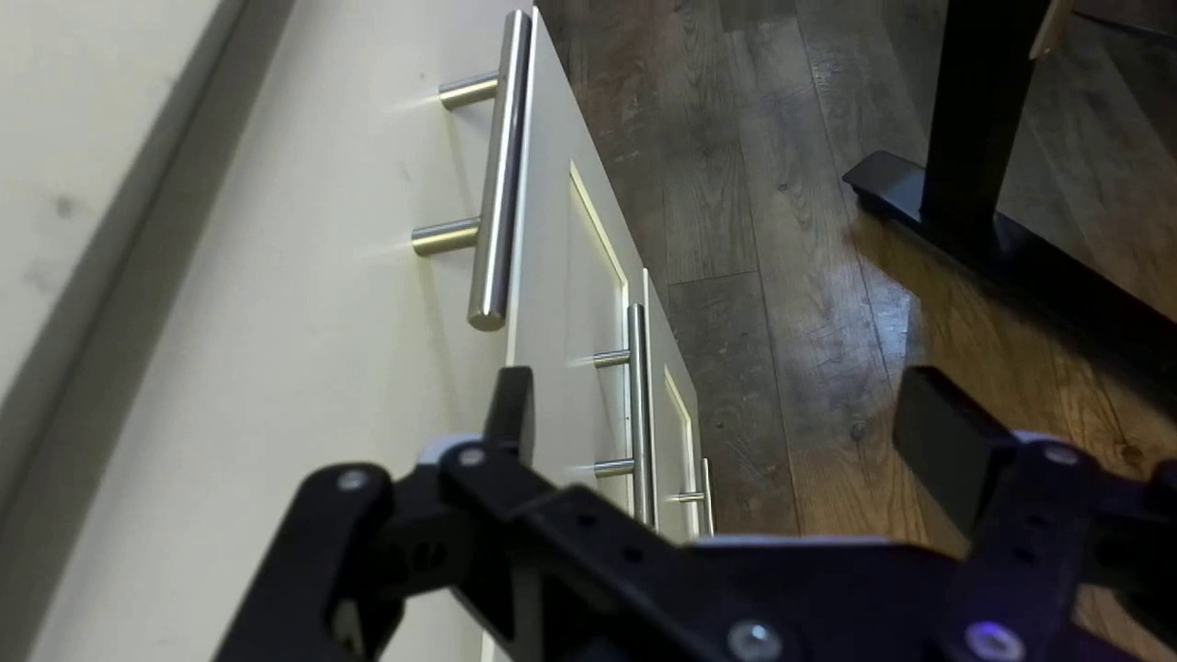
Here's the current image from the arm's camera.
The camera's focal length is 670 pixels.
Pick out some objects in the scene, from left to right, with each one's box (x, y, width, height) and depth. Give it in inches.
white drawer cabinet: [0, 0, 702, 662]; 6.3 in
black metal table leg: [843, 0, 334, 411]; 27.5 in

